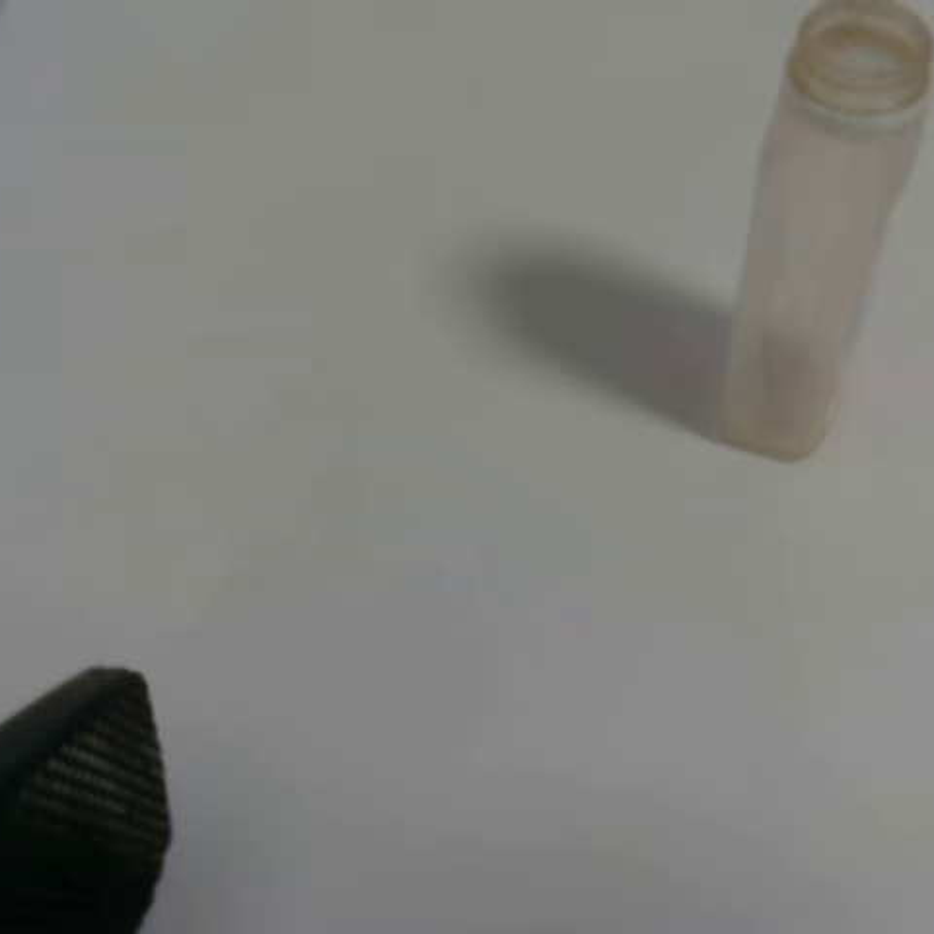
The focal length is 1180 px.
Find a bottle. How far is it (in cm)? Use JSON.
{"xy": [847, 121], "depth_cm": 32.4}
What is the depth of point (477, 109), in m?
0.551
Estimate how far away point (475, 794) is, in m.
0.350
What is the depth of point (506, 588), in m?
0.395
